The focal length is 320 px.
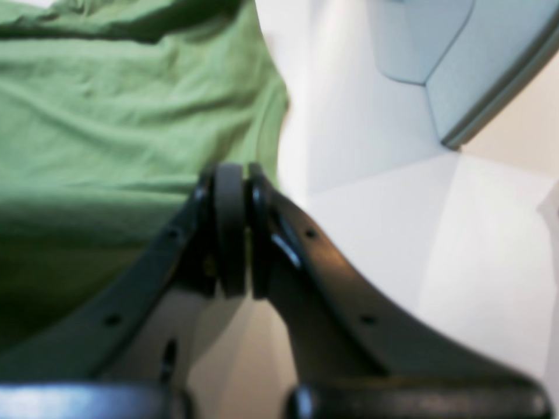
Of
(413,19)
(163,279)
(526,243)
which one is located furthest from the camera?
(413,19)

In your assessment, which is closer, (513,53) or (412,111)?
(513,53)

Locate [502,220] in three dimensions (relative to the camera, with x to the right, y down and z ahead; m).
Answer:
(0.218, 0.011, 0.340)

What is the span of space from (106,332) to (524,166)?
46.2 cm

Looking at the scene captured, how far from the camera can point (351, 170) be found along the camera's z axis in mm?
330

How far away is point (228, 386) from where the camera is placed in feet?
0.672

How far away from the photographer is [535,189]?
377 millimetres

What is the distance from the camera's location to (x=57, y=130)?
248 mm

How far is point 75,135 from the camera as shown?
24.9 centimetres

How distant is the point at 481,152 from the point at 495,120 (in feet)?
0.220

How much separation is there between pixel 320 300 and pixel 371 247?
23.4cm

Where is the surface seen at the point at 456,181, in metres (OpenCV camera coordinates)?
(0.183, -0.029, 0.355)

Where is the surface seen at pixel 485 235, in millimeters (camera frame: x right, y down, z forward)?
(194, 25, 325)

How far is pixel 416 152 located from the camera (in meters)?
0.365

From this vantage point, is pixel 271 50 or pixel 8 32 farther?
pixel 271 50

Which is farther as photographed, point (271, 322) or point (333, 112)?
point (333, 112)

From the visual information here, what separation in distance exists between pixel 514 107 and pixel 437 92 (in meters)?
0.126

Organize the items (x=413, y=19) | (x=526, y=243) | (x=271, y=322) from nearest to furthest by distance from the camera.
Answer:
(x=271, y=322), (x=526, y=243), (x=413, y=19)

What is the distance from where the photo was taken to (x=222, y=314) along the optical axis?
0.227 meters

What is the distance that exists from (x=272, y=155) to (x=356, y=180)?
0.293 feet

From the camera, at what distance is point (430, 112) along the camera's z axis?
407 mm

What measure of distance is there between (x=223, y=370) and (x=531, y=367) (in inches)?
9.37

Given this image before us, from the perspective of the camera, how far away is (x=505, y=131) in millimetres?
416
